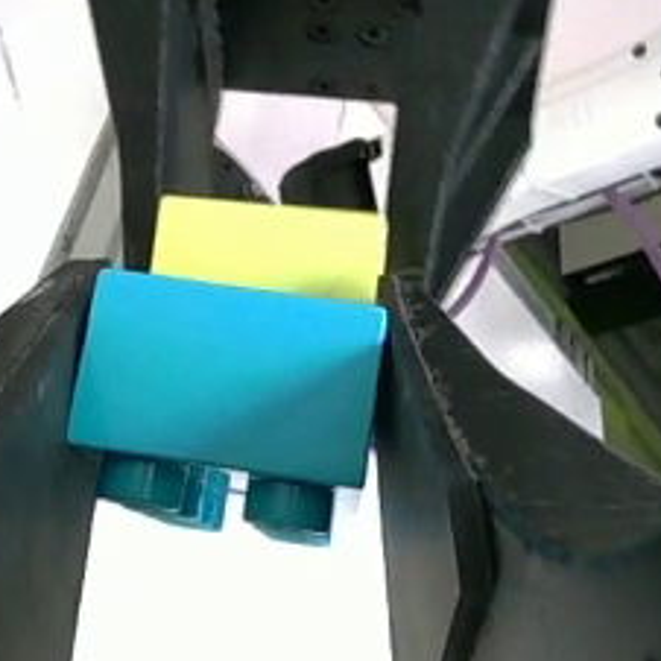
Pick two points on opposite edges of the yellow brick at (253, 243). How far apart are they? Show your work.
Actual size ≈ 3.1 cm
Opposite edges: (156, 231), (385, 260)
Apparent size = sqrt((385 - 156)^2 + (260 - 231)^2) = 231 px
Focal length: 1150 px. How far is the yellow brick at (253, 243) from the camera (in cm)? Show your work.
Distance = focal length * actual size / apparent size = 1150 * 3.1 / 231 = 15.4 cm
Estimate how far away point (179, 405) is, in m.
0.121
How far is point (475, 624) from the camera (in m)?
0.067
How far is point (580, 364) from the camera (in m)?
1.174
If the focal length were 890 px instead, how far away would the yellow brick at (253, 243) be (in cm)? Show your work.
Distance = focal length * actual size / apparent size = 890 * 3.1 / 231 = 11.9 cm
